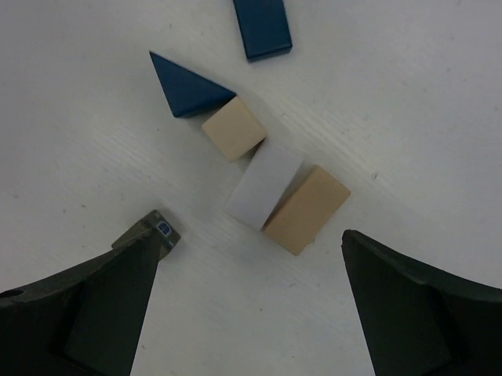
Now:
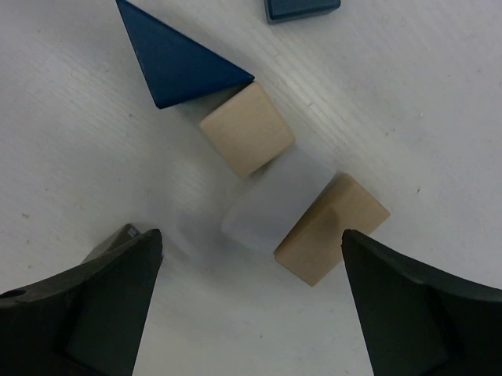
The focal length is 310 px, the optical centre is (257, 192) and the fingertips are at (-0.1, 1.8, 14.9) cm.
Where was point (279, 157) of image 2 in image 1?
[259, 148]
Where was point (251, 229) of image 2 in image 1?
[244, 208]
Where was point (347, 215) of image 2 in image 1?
[316, 194]
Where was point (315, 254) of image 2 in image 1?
[295, 228]
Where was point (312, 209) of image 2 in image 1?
[288, 190]
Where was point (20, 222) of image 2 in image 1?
[79, 211]
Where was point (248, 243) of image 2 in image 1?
[242, 219]
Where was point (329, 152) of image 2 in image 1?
[300, 148]
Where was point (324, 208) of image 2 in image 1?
[298, 189]
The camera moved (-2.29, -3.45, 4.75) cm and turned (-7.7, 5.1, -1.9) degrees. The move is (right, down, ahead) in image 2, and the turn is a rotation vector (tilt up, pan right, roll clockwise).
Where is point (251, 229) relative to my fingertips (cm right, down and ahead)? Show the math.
Match in image 1: (244, 208)
Lens distortion: small
Corrected for the turn = (244, 208) rotated by (7.7, -5.1, 1.9) degrees = (216, 165)
Parallax in y = 165 − 229 = -64 px
Pixels from centre = 165 − 192 = -27 px
Depth = (focal length × move down − pixels from centre × move ahead) ÷ parallax = (310 × (-3.45) − (-27) × 4.75) ÷ (-64) = (-1069.5 − (-128.25)) ÷ (-64) = -941.25 ÷ (-64) = 14.7 cm
Right of the camera = (x − centre x) × depth ÷ focal length = (251 − 257) × 14.7 ÷ 310 = -0.3 cm
Down from the camera = (y − centre y) × depth ÷ focal length = (229 − 192) × 14.7 ÷ 310 = 1.8 cm
From the fingertips = (right, down, depth) − fingertips = (-0.3, 1.8, 14.7) − (-0.1, 1.8, 14.9) = (-0.2, 0.0, -0.2) cm
Between the fingers? yes
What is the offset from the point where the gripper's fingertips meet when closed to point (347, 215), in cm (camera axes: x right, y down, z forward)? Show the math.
Match in image 1: (316, 194)
Lens distortion: small
Corrected for the turn = (316, 194) rotated by (7.7, -5.1, 1.9) degrees = (289, 154)
Parallax in y = 154 − 215 = -61 px
Pixels from centre = 154 − 192 = -38 px
Depth = (focal length × move down − pixels from centre × move ahead) ÷ parallax = (310 × (-3.45) − (-38) × 4.75) ÷ (-61) = (-1069.5 − (-180.5)) ÷ (-61) = -889 ÷ (-61) = 14.6 cm
Right of the camera = (x − centre x) × depth ÷ focal length = (347 − 257) × 14.6 ÷ 310 = 4.2 cm
Down from the camera = (y − centre y) × depth ÷ focal length = (215 − 192) × 14.6 ÷ 310 = 1.1 cm
From the fingertips = (right, down, depth) − fingertips = (4.2, 1.1, 14.6) − (-0.1, 1.8, 14.9) = (4.3, -0.7, -0.3) cm
Between the fingers? maybe
